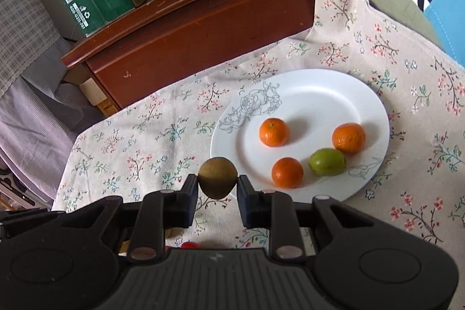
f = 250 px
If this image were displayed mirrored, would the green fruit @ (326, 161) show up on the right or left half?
Left
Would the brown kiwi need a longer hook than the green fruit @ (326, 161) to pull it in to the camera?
No
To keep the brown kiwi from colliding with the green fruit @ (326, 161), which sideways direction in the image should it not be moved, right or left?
Right
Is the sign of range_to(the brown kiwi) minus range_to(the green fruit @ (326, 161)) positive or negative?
Negative
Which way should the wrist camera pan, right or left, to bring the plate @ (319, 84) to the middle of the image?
Right
